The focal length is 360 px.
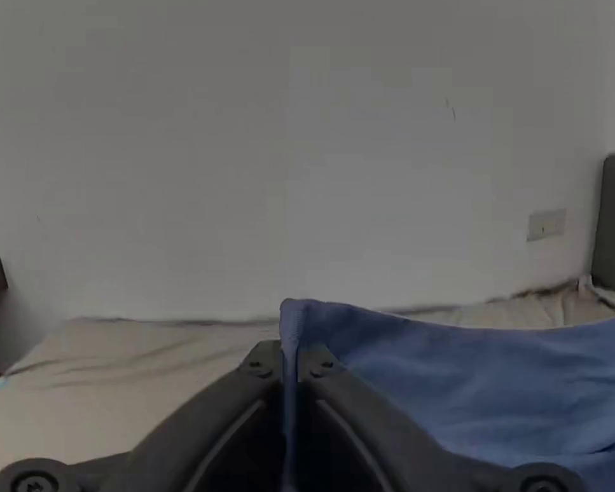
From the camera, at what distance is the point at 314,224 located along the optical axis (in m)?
1.066

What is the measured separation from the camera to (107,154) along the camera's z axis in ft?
3.184

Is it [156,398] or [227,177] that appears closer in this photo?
[156,398]

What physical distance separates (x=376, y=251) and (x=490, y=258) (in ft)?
1.342

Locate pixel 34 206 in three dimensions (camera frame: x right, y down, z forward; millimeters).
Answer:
(-946, -102, 1015)

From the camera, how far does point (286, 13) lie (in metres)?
0.858

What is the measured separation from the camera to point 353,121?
3.174 ft

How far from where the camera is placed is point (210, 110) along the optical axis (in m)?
0.943

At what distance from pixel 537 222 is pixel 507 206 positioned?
149 millimetres

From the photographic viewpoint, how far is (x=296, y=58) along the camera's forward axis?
2.963 feet

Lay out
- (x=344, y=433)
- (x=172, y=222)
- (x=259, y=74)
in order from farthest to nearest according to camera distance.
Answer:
(x=172, y=222) → (x=259, y=74) → (x=344, y=433)

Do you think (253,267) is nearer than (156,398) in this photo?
No

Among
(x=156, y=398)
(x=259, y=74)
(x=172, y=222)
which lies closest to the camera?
(x=156, y=398)

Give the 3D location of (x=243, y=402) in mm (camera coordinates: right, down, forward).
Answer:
(-15, 38, 83)

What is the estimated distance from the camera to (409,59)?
912 mm

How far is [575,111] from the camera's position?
0.970 meters

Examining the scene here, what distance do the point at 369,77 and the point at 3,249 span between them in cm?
144.2

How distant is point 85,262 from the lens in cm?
108.7

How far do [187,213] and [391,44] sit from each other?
2.565ft

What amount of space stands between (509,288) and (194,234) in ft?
3.577

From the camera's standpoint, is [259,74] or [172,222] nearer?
[259,74]

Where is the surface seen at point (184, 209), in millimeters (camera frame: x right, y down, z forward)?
(-369, -104, 1037)

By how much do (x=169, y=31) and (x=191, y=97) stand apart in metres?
0.214
